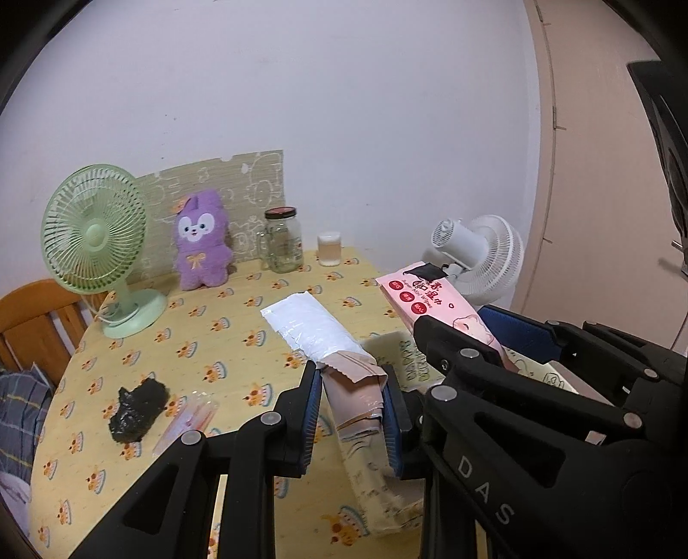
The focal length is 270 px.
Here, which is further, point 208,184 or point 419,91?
point 419,91

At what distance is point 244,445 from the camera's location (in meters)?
0.06

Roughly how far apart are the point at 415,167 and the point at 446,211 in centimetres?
20.0

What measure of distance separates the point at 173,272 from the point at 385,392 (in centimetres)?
68.4

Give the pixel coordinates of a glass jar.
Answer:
(281, 241)

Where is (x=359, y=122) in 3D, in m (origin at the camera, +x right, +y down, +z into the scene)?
(0.033, -0.464, 0.578)

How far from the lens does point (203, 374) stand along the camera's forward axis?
31.8 cm

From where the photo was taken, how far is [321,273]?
0.59m

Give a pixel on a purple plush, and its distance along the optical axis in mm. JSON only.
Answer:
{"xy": [199, 247], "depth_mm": 495}

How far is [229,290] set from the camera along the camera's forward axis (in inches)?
20.53

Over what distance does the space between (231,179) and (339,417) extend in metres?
0.62

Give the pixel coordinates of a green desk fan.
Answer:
[100, 254]

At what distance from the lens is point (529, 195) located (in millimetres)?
879

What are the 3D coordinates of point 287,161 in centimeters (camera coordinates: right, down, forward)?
(-14.4, -33.9, 57.3)

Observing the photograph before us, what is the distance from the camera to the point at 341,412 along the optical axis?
101mm

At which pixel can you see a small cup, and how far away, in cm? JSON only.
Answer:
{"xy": [328, 250], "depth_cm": 60.3}

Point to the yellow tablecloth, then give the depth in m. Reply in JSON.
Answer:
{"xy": [240, 340], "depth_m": 0.384}

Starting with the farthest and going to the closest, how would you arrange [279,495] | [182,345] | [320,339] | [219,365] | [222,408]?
1. [182,345]
2. [219,365]
3. [222,408]
4. [279,495]
5. [320,339]

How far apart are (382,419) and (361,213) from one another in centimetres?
68.1

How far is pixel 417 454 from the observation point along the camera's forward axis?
0.06 metres

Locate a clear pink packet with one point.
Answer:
(186, 424)

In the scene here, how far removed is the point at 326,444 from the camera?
24.2 cm

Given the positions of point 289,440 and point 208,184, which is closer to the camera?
point 289,440
